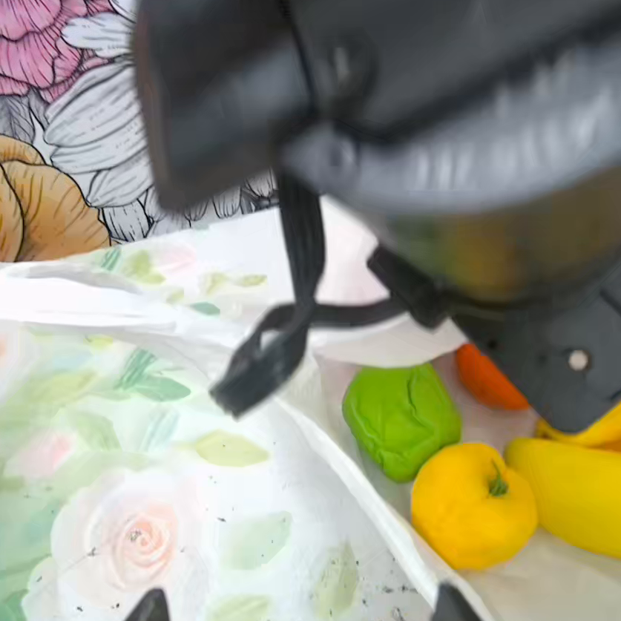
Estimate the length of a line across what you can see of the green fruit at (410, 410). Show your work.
Physical span ≈ 6.1 cm
Edge pixels: (357, 441), (446, 391)
Span in pixels = √((446 − 357)² + (441 − 391)²) = 102 px
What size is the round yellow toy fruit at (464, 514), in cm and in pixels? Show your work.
Physical span ≈ 5.7 cm
Edge pixels: (432, 547), (509, 470)
Span in pixels = √((509 − 432)² + (547 − 470)²) = 109 px
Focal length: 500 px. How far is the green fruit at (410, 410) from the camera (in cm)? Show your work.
Distance from the camera = focal length × physical span / span in pixels = 500 × 6.1 / 102 = 29.9 cm
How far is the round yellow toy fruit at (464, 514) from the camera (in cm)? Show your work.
Distance from the camera = focal length × physical span / span in pixels = 500 × 5.7 / 109 = 26.1 cm
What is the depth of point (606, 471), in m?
0.291
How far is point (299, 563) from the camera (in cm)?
29.6
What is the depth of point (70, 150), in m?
0.481
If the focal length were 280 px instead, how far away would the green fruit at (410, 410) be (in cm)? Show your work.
Distance from the camera = focal length × physical span / span in pixels = 280 × 6.1 / 102 = 16.7 cm
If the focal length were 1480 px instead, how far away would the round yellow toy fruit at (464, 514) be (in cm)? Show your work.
Distance from the camera = focal length × physical span / span in pixels = 1480 × 5.7 / 109 = 77.4 cm
